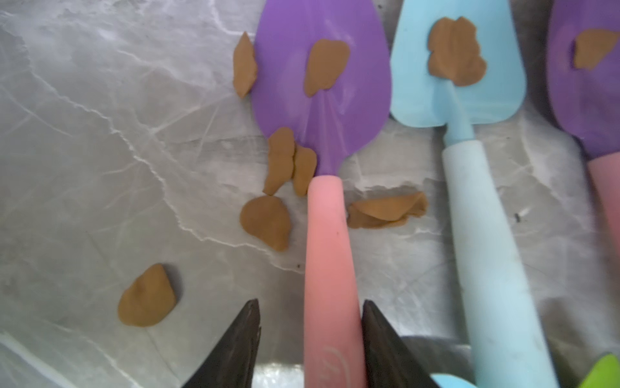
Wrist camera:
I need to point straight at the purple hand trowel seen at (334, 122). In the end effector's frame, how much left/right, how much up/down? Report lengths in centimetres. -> Move 1.4 centimetres right and 6.7 centimetres up.
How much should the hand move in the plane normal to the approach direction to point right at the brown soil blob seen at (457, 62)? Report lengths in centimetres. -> Shift 8.0 centimetres right and 9.4 centimetres up.
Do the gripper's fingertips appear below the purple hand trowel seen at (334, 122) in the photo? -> Yes.
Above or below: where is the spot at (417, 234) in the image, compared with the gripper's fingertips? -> The spot at (417, 234) appears above the gripper's fingertips in the image.
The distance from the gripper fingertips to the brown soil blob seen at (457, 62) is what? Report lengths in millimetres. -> It measures 141 millimetres.
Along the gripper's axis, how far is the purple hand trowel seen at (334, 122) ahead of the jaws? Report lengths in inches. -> Roughly 2.2 inches.
